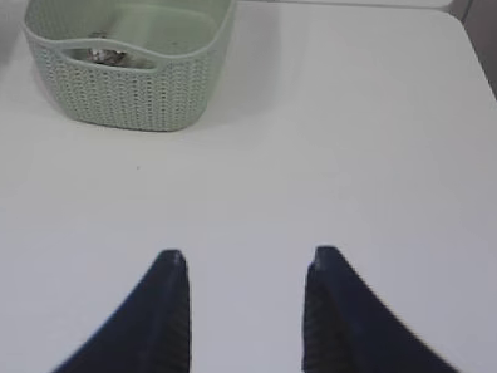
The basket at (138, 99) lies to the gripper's left.
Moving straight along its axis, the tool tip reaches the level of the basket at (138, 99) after 34cm.
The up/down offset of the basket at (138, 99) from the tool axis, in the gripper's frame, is 10cm down.
